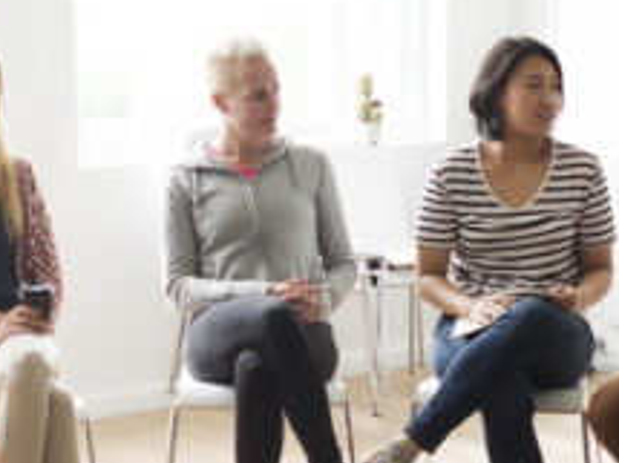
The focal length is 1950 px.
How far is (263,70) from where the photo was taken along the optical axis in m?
4.42

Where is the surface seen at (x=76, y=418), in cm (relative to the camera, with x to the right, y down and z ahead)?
(-48, 38, 397)

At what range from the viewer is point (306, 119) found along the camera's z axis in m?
6.50

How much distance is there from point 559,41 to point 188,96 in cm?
124

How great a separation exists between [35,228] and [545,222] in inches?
43.6

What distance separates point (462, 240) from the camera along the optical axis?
14.2 ft

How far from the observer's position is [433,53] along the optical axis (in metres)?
6.60

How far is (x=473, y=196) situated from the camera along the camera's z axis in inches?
169

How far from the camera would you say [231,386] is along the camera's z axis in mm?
4143

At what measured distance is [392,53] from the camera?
665 centimetres

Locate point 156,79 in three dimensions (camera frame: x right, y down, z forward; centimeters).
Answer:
(-48, -48, 613)

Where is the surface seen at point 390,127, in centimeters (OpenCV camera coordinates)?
(28, -35, 668)

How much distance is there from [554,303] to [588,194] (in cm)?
35

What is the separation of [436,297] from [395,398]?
72.9 inches

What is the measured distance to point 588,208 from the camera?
4.30m

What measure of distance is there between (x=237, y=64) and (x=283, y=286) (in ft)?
1.74

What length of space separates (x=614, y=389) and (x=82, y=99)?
2.52 m

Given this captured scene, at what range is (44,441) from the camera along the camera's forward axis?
3.87m
